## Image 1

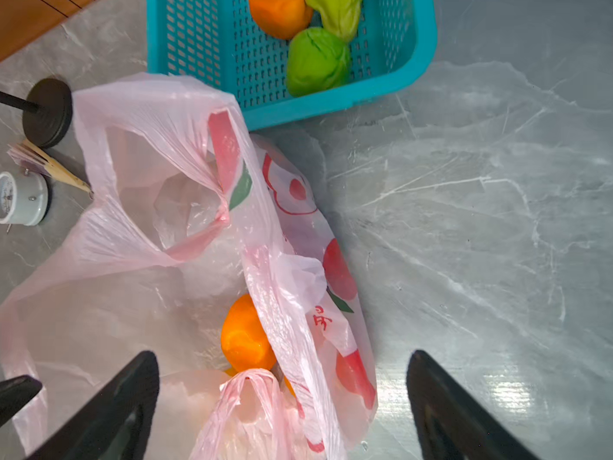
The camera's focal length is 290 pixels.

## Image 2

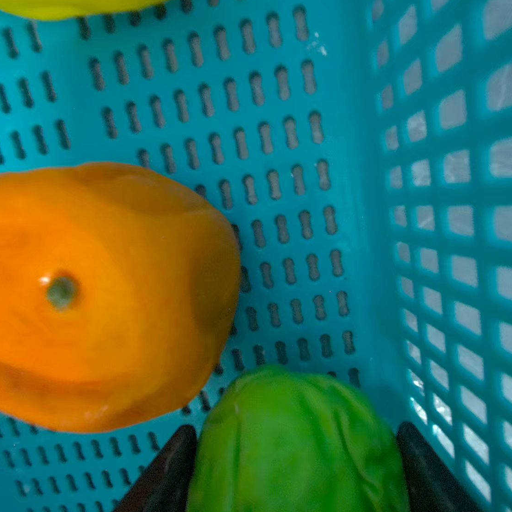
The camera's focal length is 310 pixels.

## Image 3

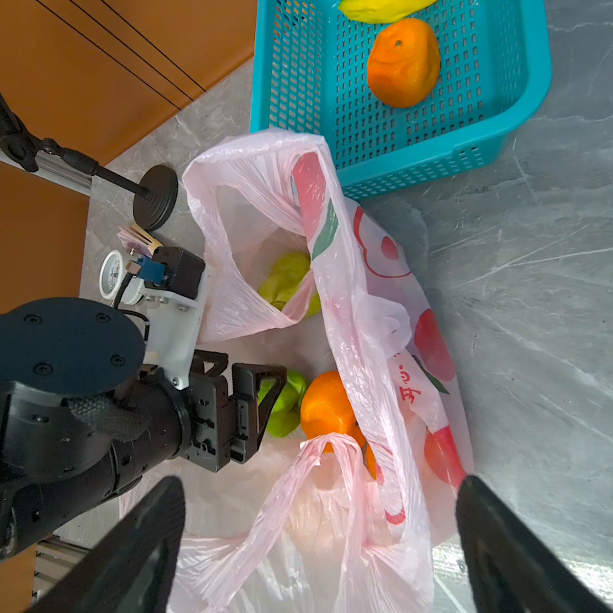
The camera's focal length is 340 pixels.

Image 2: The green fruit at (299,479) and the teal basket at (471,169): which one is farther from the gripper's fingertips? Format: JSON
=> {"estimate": "teal basket"}
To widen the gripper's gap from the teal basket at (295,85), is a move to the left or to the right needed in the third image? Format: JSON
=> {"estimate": "right"}
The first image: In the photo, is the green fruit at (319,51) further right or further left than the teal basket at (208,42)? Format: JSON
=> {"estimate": "right"}
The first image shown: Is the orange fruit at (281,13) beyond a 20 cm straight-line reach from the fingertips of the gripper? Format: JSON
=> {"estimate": true}
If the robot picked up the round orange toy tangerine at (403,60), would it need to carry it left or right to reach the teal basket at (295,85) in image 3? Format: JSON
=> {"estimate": "left"}
